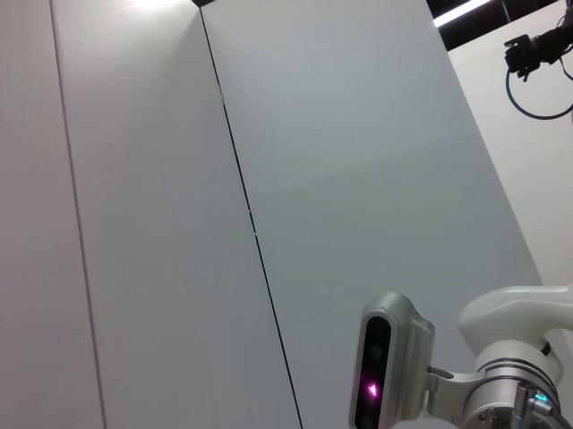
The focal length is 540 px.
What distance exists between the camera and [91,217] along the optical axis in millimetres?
588

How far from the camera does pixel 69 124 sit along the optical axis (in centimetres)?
61.0

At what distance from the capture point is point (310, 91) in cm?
91.5

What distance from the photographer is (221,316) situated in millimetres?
738

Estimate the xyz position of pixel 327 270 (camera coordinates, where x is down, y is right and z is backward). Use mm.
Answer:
(84, 73, -857)

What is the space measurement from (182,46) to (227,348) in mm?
516

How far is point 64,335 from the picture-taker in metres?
0.50

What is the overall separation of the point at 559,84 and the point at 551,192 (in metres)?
0.34

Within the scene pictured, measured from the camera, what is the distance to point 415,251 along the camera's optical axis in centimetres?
81.9

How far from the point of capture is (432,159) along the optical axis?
2.725 feet

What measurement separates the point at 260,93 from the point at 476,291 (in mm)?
478

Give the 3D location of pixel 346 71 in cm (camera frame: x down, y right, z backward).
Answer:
(-23.8, 10.9, -89.5)

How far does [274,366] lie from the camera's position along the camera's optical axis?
0.82 metres

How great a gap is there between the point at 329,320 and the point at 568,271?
1186mm

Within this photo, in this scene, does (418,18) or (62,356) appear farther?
(418,18)

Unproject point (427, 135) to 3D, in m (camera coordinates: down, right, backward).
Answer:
(-0.125, 0.225, -0.839)

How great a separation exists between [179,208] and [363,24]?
0.43m

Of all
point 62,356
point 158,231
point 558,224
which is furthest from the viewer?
point 558,224

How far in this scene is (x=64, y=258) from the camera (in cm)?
52.8

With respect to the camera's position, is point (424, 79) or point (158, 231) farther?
point (424, 79)

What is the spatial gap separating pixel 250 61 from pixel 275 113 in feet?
0.37

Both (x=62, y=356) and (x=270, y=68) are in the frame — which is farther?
(x=270, y=68)

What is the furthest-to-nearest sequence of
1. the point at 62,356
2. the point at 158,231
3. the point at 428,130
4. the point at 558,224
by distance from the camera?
the point at 558,224
the point at 428,130
the point at 158,231
the point at 62,356
